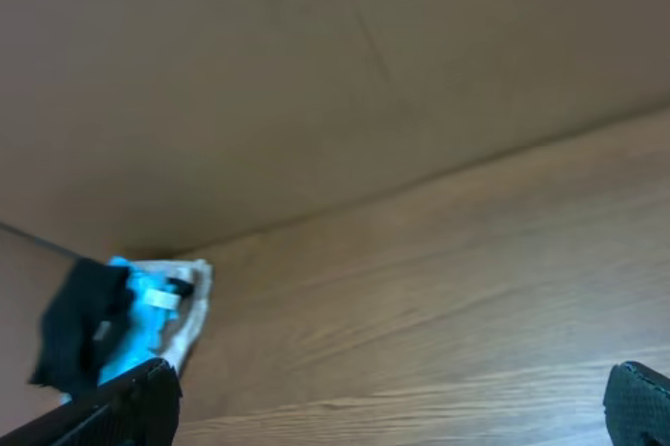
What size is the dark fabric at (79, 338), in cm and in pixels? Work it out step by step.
Real size ≈ 22.5 cm
Edges: (62, 392), (104, 266)
Size in pixels = √((104 - 62)² + (392 - 266)²) = 133 px
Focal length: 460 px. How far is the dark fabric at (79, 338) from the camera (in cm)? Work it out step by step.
Distance from the camera = focal length · real size / size in pixels = 460 · 22.5 / 133 = 77.8 cm
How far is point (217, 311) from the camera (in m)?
0.892
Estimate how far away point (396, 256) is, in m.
0.789
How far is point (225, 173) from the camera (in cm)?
80.9
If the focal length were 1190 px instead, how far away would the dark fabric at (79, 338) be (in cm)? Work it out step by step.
Distance from the camera = focal length · real size / size in pixels = 1190 · 22.5 / 133 = 201.3 cm
